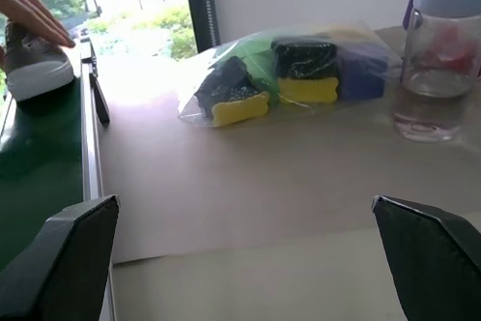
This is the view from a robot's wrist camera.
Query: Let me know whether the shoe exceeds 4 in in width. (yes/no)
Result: no
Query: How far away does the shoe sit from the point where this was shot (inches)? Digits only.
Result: 14.0
